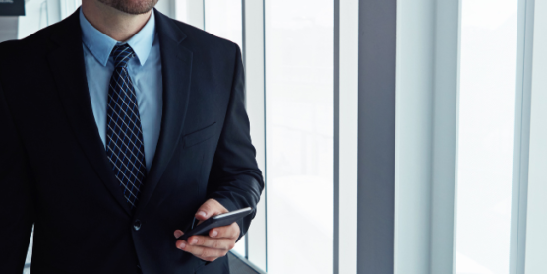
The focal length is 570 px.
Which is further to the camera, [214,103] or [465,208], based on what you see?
[465,208]

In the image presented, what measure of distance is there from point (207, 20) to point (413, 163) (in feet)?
10.5

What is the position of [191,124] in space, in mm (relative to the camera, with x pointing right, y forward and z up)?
(-194, 1343, 29)

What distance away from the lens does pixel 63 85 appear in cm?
128

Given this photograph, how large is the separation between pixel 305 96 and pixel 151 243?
2286mm

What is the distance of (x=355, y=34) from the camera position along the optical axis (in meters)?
2.69

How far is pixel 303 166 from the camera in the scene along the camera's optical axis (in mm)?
3548

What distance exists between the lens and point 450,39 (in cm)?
180

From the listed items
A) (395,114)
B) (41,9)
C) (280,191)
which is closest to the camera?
(395,114)

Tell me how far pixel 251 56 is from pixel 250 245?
140cm

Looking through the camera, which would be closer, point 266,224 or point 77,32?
point 77,32

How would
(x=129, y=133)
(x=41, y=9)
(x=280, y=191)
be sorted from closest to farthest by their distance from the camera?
(x=129, y=133) < (x=280, y=191) < (x=41, y=9)

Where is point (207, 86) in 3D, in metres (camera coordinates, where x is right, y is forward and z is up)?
(-0.16, 1.40, 0.13)

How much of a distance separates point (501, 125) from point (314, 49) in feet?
5.39

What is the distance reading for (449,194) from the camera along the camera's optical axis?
187cm

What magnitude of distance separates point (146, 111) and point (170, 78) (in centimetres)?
10

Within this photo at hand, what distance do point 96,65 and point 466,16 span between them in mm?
1123

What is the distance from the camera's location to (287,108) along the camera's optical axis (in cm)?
371

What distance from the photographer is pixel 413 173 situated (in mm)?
1869

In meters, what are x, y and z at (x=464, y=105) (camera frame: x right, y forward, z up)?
(0.61, 1.81, 0.10)

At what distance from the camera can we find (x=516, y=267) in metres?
1.80

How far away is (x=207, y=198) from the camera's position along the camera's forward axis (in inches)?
54.9

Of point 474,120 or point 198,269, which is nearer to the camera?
point 198,269
